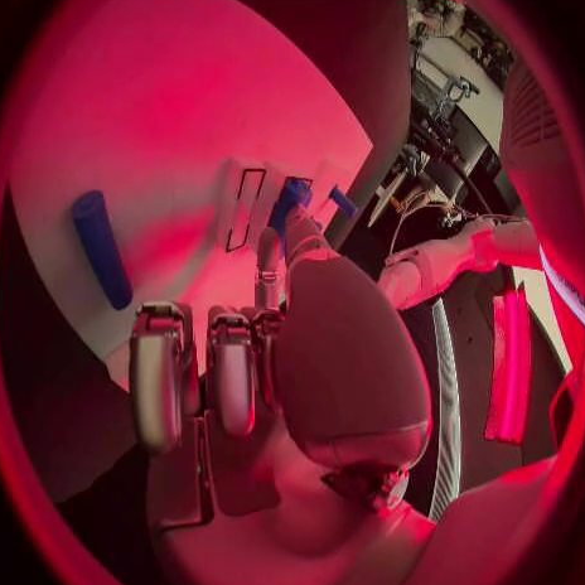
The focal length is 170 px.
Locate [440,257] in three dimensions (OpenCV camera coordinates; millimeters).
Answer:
(372, -68, 327)

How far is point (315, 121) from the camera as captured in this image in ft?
0.383

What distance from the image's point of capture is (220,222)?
114mm

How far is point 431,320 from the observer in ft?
7.019

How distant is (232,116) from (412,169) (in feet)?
4.952

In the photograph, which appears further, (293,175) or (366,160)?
(366,160)

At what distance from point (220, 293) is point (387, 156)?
1.728ft

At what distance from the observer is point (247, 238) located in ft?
0.443

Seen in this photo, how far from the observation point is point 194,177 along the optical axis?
77 millimetres

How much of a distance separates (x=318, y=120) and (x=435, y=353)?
267.8 cm

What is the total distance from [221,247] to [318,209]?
160mm

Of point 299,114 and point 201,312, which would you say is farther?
point 201,312

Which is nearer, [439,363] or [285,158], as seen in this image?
[285,158]

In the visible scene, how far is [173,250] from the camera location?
0.093 meters

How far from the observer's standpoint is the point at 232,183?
0.094 metres

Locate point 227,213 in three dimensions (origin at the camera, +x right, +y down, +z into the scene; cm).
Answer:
(-4.5, -4.3, 10.7)

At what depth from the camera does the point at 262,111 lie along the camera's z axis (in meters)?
0.080

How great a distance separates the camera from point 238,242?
0.130 meters

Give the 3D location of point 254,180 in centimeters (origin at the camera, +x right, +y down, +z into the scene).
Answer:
(-2.5, -5.7, 9.8)

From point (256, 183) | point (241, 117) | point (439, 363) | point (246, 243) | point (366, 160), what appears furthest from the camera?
point (439, 363)

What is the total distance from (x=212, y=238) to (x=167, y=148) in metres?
0.067

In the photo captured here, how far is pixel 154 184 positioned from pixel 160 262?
0.043m

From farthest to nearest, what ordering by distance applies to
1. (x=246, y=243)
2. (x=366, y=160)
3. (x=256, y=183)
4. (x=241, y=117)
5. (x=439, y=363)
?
(x=439, y=363) → (x=366, y=160) → (x=246, y=243) → (x=256, y=183) → (x=241, y=117)
